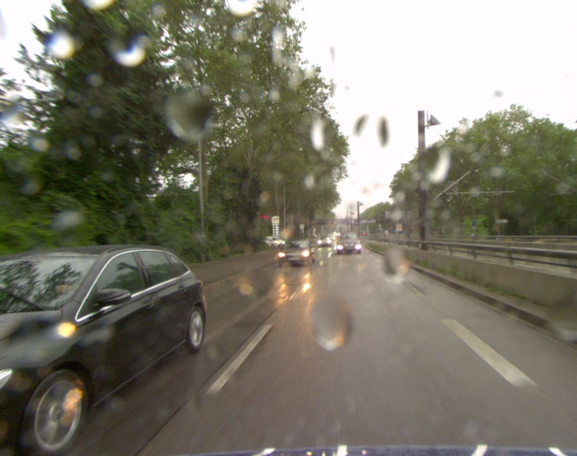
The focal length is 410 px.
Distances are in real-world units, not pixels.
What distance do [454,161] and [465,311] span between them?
188ft

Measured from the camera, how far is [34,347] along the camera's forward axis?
3.28 meters

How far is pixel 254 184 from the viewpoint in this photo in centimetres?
3705

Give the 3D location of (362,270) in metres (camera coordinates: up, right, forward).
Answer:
(-1.85, 3.32, 17.61)

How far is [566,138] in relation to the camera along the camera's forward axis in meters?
56.5

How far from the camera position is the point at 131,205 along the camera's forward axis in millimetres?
18068

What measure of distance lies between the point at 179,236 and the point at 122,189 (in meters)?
4.08

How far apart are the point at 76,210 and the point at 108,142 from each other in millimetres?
2821

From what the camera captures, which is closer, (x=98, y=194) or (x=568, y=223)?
(x=98, y=194)

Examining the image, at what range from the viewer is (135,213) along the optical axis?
17893 mm

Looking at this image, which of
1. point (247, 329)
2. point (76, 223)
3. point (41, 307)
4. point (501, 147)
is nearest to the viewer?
point (41, 307)

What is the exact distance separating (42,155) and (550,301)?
15435mm

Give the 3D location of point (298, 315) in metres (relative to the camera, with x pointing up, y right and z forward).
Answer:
(-1.83, 0.27, 8.62)

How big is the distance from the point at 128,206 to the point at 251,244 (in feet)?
67.4

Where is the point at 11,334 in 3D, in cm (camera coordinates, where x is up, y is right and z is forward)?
(-83, -208, 347)

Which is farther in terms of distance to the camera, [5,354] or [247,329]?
[247,329]

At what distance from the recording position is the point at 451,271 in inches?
480

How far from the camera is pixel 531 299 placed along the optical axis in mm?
7140

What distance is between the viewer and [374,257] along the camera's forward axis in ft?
84.7

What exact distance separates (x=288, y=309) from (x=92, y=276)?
5.83m

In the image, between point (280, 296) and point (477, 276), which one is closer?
point (477, 276)

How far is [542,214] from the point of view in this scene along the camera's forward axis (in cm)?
6492

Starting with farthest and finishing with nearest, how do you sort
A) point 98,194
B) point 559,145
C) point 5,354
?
point 559,145, point 98,194, point 5,354
